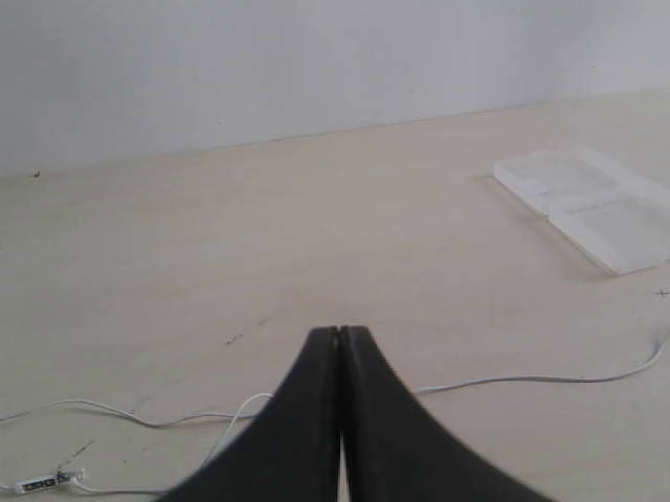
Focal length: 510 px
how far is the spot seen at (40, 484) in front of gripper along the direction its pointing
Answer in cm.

12.7 cm

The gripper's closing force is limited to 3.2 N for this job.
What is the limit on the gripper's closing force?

3.2 N

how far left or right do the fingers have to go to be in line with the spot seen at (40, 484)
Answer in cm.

left: 17.0 cm

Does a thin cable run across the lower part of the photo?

Yes, a thin cable does.

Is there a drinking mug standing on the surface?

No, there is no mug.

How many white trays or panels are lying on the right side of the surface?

There is one white tray-like object on the right.

